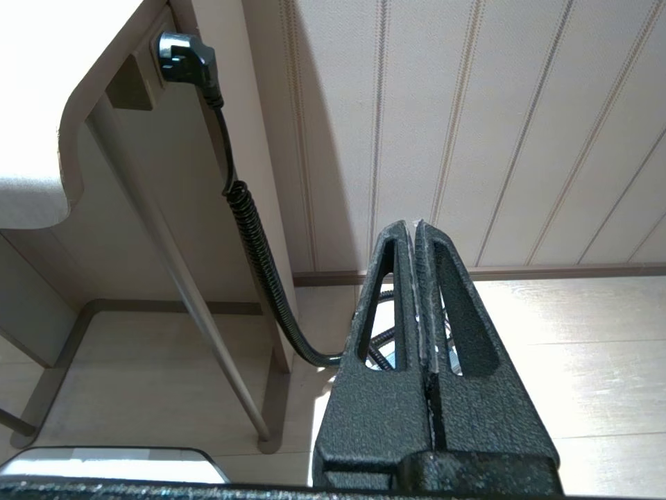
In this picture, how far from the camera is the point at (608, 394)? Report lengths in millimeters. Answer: 1014
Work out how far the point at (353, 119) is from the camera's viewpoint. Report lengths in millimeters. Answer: 761
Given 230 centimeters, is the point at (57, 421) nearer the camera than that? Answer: yes
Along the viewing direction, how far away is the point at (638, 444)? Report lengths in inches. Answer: 37.3
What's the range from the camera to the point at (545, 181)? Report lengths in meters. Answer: 0.866
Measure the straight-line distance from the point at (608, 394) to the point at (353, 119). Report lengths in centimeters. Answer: 88.2
